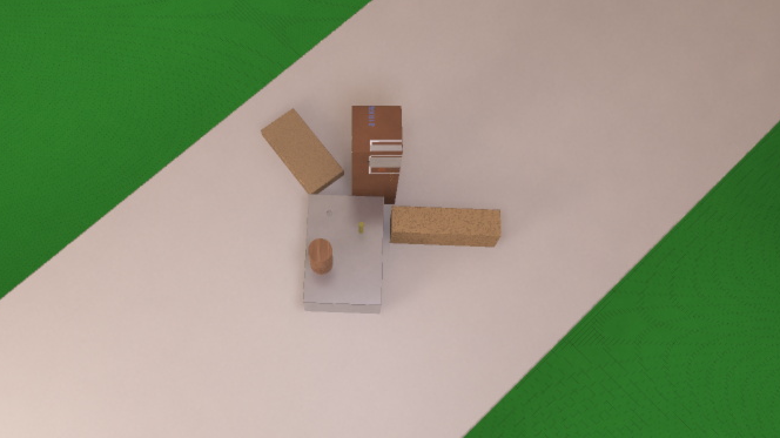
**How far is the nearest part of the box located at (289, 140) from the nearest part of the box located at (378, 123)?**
approximately 1.0 cm

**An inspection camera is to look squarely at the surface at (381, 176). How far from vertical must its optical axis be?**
approximately 90°

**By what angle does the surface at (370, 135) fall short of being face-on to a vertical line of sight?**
approximately 0°

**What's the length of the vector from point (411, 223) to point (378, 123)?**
approximately 16.1 cm

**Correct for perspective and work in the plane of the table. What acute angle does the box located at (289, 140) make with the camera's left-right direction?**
approximately 52°

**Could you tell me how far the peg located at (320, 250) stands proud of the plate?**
approximately 6.2 cm

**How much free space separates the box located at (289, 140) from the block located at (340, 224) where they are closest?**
approximately 1.1 cm

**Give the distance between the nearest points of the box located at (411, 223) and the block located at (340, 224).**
approximately 1.0 cm

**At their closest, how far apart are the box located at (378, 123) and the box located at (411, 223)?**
approximately 1.9 cm

